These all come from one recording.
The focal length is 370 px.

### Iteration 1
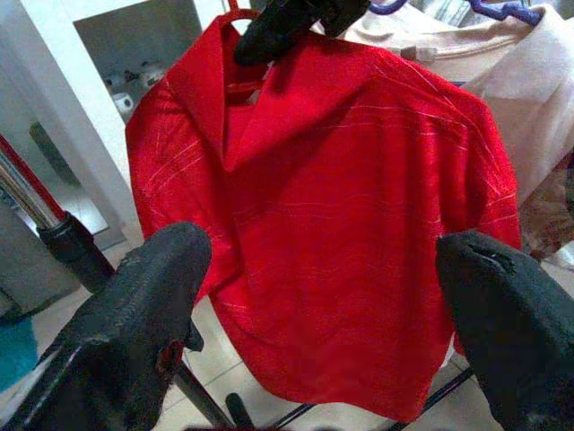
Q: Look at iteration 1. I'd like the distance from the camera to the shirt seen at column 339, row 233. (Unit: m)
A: approx. 0.368 m

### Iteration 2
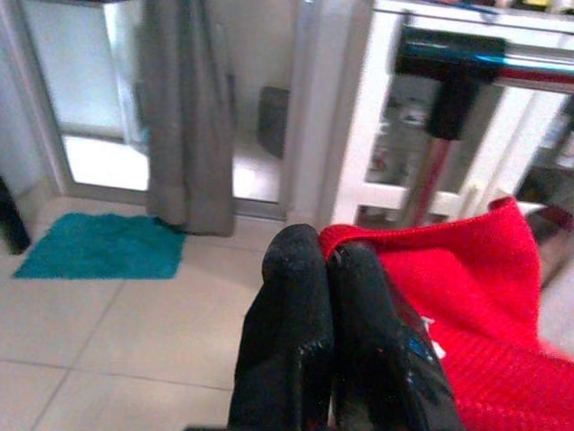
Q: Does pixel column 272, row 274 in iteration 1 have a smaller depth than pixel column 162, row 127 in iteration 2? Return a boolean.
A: true
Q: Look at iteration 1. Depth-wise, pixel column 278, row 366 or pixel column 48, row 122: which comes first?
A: pixel column 278, row 366
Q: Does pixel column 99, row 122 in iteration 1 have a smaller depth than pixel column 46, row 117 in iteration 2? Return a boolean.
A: true
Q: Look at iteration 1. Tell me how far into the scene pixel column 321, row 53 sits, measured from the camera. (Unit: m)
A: approx. 0.271 m
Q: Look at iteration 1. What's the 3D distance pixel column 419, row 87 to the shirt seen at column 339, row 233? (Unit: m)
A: approx. 0.159 m
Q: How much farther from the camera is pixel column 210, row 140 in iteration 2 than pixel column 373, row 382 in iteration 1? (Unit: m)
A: 0.575 m
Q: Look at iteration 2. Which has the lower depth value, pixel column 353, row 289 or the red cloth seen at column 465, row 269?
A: pixel column 353, row 289
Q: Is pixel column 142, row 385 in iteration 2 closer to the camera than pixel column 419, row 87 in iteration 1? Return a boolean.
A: false
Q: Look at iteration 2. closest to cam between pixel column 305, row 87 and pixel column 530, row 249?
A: pixel column 530, row 249
